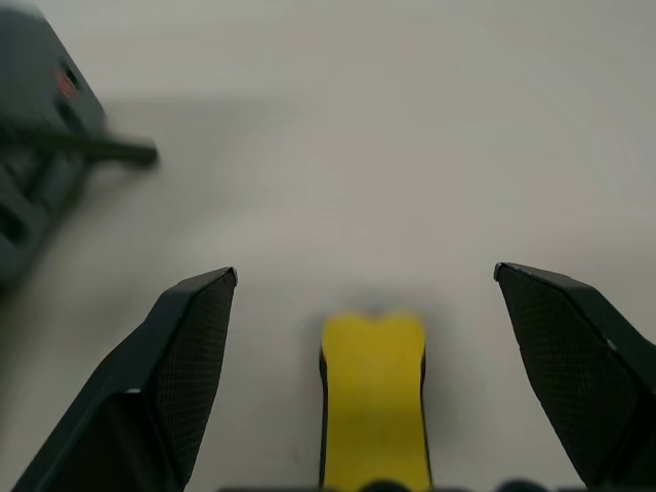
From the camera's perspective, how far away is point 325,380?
0.14m

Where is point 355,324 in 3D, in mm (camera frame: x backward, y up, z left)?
(-140, -27, -11)

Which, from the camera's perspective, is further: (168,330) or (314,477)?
(314,477)

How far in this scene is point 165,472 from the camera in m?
0.07

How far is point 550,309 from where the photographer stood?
79mm

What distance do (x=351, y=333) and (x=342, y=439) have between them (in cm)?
3.3

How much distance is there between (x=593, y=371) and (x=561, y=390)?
11 millimetres

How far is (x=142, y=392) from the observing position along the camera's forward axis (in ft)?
0.19

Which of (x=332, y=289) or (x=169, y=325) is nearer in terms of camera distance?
(x=169, y=325)

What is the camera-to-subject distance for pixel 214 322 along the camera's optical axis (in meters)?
0.09

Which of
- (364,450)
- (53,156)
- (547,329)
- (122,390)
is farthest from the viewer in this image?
(53,156)

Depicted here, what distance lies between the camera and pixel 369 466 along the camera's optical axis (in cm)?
11.8

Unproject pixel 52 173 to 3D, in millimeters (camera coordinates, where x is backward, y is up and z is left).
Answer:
(-185, 33, 125)

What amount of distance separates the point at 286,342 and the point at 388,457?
2.05 inches

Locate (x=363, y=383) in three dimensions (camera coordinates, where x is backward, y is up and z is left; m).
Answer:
(-0.130, -0.045, -0.013)

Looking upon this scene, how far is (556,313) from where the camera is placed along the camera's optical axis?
0.08 m

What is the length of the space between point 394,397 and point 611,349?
76mm

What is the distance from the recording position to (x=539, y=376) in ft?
0.28

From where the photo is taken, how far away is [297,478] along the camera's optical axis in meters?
0.13

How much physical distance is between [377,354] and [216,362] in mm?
63

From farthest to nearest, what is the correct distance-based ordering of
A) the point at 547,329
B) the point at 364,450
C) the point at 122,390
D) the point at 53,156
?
the point at 53,156 → the point at 364,450 → the point at 547,329 → the point at 122,390

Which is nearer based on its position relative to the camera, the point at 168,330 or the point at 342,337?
the point at 168,330

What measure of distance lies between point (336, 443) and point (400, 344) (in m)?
0.04
